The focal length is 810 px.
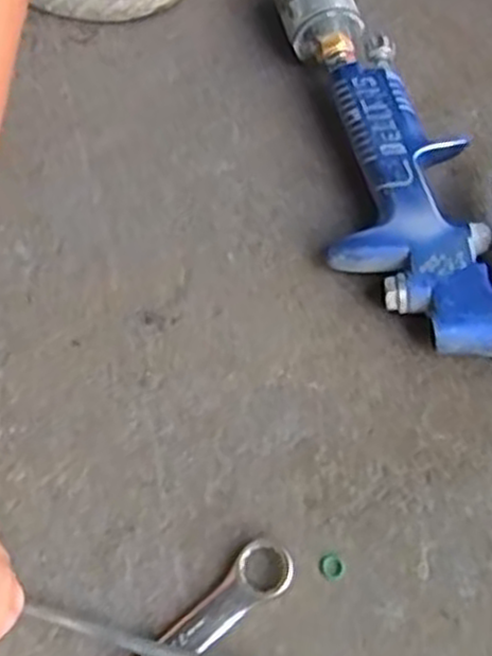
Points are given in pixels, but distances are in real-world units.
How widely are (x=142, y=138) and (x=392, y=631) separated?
0.840ft

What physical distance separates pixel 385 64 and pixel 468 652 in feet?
0.85

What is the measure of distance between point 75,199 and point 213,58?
0.11 m

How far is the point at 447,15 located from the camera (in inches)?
16.74

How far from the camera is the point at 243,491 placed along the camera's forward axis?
32.2 cm

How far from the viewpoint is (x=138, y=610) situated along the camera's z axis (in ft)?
1.00

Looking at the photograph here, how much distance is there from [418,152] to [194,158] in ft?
0.36

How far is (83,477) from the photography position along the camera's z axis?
1.078ft

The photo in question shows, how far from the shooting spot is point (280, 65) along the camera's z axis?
42.3cm

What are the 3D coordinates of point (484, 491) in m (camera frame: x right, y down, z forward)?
(0.093, 0.063, 0.314)

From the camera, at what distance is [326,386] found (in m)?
0.34

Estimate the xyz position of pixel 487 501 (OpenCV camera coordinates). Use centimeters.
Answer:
(9.4, 6.7, 31.3)

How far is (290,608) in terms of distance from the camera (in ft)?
0.99

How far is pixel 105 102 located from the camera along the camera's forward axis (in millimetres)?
419

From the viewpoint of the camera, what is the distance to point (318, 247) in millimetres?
368

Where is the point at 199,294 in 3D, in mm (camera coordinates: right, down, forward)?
(-20, -16, 363)

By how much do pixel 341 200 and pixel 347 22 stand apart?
0.296 ft

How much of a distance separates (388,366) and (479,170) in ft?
0.37
